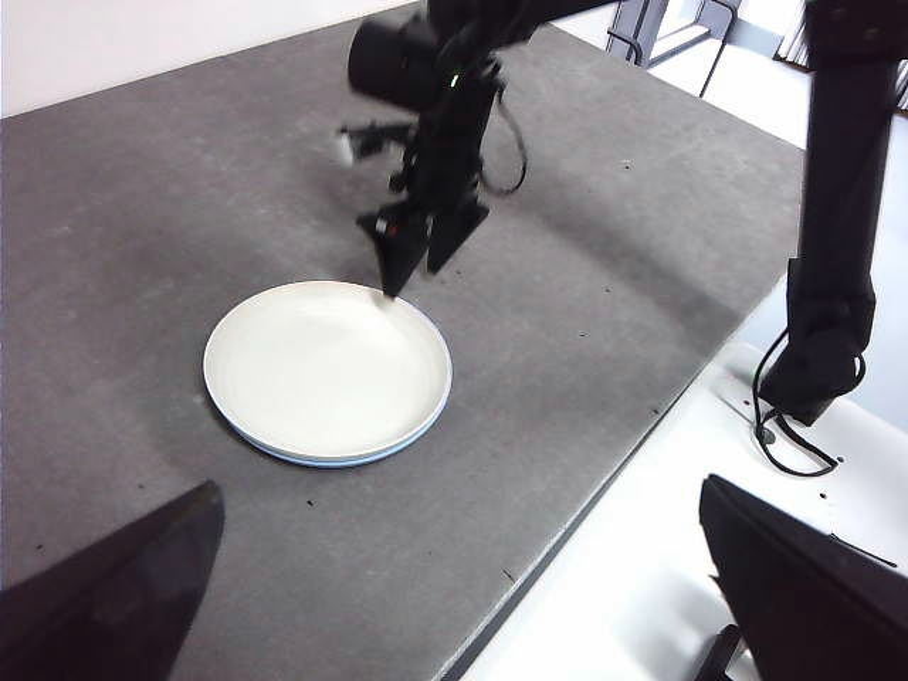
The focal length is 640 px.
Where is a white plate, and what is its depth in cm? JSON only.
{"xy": [329, 372], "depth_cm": 57.5}
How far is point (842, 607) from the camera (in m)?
0.082
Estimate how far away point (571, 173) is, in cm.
85.5
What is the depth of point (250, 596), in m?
0.443
